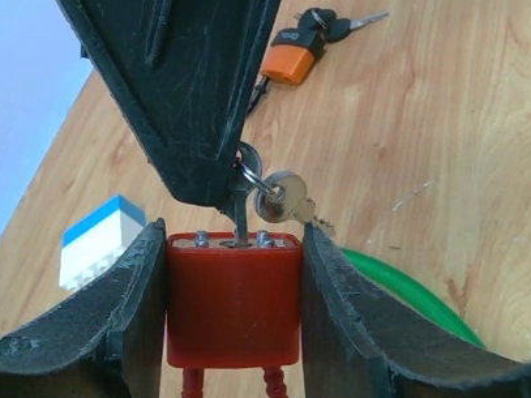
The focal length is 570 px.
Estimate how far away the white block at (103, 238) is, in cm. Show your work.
Real size ≈ 7.8 cm
Edge pixels: (60, 269), (142, 210)
Size in pixels = √((142 - 60)² + (269 - 210)²) = 101 px
Depth = focal length × real size / size in pixels = 570 × 7.8 / 101 = 44.0 cm
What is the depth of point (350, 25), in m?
0.453
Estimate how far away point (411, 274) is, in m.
0.300
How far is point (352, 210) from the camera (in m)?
0.348
